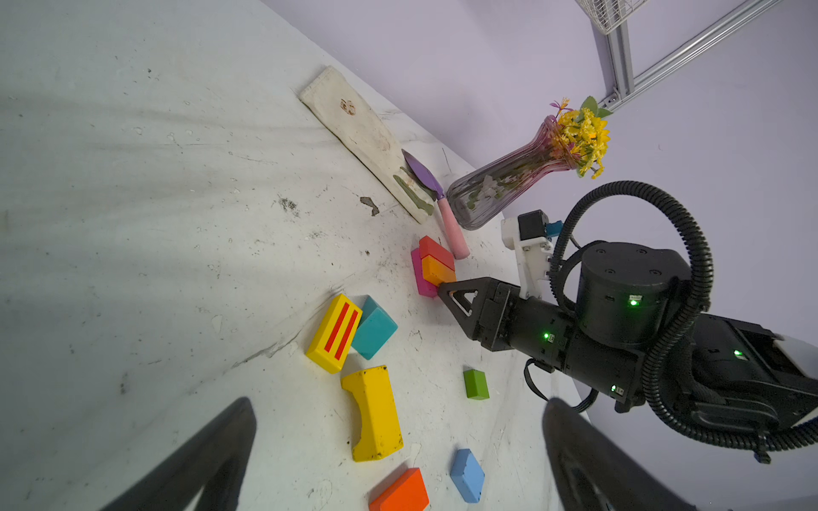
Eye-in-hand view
Side to side, the width of the striped block located at 330,345 is about 1.2 inches.
Measured end to end, the striped block located at 330,345 is approximately 2.3 inches.
The 3D distance between the pink block located at 427,288 and the green block located at 475,377 comes to 4.8 inches.
The red block located at 430,249 lies at roughly 15.2 inches from the camera.
Measured in 3D, the distance from the thick pink handle located at 458,245 to the striped block located at 330,345 is 12.0 inches.
